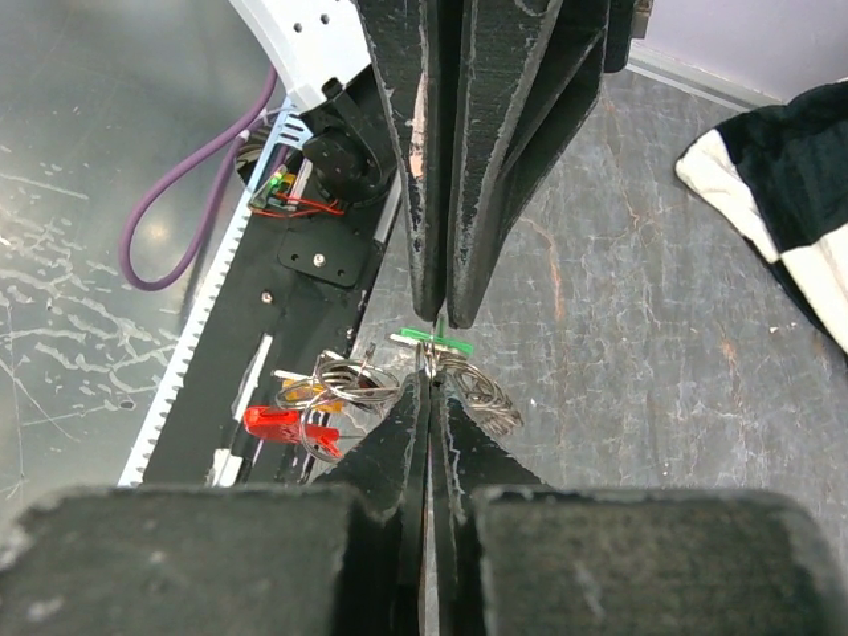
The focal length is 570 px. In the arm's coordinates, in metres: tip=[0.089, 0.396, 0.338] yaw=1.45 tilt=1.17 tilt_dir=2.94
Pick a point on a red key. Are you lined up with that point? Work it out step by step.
Red key: at (281, 427)
Going straight down, the gripper lands at: (361, 451)
Offset right in the picture ≈ -0.041 m
Offset up in the picture ≈ -0.007 m, after correcting for the viewing angle (in raw pixels, the point is above the landing spot)
Picture right, in the arm's axes = (cos(yaw), sin(yaw)) = (cos(1.45), sin(1.45)) = (0.121, 0.993)
Picture up, in the arm's axes = (-sin(yaw), cos(yaw)) = (-0.993, 0.121)
Move = offset right × picture right + offset up × picture up = -0.041 × (0.121, 0.993) + (-0.007) × (-0.993, 0.121) = (0.002, -0.042) m
Goal = tip + move = (0.089, 0.396) + (0.002, -0.042) = (0.091, 0.354) m
Distance to move = √(0.002² + (-0.042)²) = 0.042 m
Lined up (within 0.02 m)? 0.042 ≥ 0.02, so no
